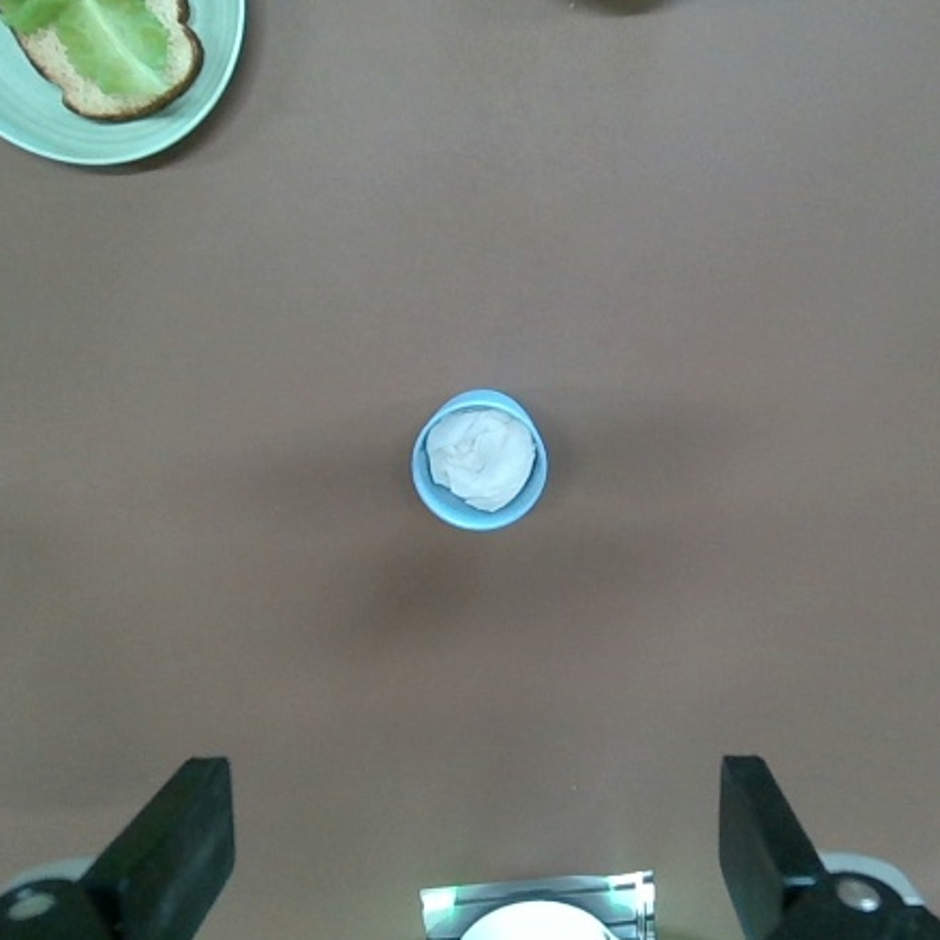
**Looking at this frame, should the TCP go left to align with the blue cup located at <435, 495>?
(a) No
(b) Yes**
(b)

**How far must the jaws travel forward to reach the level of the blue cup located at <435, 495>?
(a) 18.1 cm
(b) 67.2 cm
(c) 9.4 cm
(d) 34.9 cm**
(d)

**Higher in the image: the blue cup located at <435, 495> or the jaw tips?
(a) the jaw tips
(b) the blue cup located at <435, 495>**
(b)

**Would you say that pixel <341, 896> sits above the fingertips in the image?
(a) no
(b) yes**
(a)

